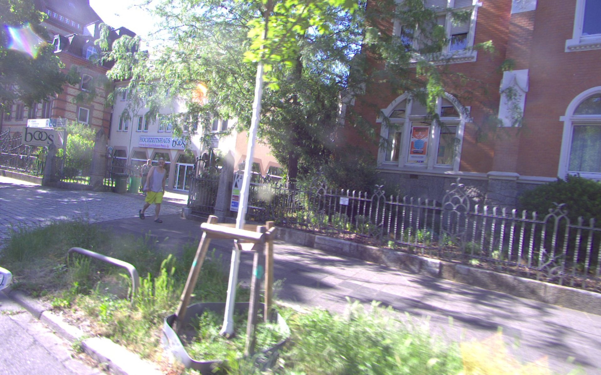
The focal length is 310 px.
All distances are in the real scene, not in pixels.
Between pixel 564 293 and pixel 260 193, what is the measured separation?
272 inches

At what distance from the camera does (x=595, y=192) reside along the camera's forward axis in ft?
24.5

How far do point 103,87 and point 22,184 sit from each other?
370 inches

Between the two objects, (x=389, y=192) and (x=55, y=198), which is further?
(x=55, y=198)

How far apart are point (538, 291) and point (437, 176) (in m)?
6.85

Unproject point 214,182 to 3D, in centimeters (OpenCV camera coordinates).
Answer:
(-261, -39, 920)

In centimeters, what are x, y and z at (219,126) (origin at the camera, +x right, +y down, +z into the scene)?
(-648, -529, 2431)

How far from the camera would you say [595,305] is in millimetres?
4648

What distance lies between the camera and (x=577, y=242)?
7.26m

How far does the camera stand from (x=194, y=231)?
778cm

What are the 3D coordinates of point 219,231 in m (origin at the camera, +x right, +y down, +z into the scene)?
(-2.16, 0.89, 8.10)

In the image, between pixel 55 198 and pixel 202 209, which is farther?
pixel 55 198

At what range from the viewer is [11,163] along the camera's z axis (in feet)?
58.5

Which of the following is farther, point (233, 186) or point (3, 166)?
point (3, 166)

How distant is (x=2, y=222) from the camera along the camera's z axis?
677 centimetres

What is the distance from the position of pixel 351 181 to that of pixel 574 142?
7.18 meters

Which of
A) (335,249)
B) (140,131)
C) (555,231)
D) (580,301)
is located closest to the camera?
(580,301)

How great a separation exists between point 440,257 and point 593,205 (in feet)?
14.3

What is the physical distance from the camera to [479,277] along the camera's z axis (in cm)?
546

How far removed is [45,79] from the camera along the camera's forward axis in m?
16.6

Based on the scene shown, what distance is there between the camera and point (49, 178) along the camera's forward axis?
14.9 meters

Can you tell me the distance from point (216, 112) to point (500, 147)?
8829mm

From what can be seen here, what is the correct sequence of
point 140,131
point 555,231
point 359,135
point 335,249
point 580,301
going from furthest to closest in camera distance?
point 140,131, point 359,135, point 555,231, point 335,249, point 580,301
